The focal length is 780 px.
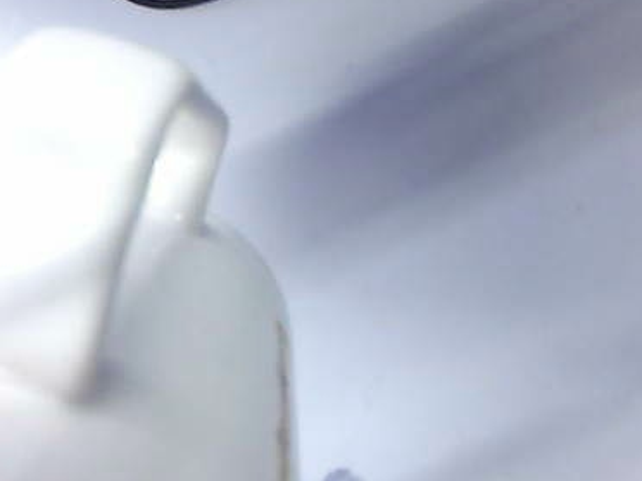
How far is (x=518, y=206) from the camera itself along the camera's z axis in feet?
0.929

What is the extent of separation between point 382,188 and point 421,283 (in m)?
0.040

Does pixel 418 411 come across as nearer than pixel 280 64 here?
Yes

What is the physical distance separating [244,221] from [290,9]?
92mm

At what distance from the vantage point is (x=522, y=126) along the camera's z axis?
0.290 m

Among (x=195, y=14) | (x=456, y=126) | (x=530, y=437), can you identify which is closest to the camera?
(x=530, y=437)

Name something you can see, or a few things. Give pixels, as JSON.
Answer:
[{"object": "white ceramic cup", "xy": [88, 452]}]

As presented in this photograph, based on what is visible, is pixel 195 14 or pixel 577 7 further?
pixel 195 14

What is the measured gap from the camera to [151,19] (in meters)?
0.335

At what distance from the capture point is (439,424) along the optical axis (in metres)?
0.271

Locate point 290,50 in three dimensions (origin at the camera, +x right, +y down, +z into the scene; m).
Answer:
(-0.012, -0.077, 0.318)

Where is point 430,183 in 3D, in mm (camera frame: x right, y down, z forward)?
(41, -21, 292)

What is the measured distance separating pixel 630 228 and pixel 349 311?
0.104 meters

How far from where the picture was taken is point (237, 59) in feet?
1.057

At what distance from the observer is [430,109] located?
29.9 cm

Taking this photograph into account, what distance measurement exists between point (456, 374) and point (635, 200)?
0.089 m

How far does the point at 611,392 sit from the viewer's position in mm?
262

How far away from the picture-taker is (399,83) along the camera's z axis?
0.304 meters
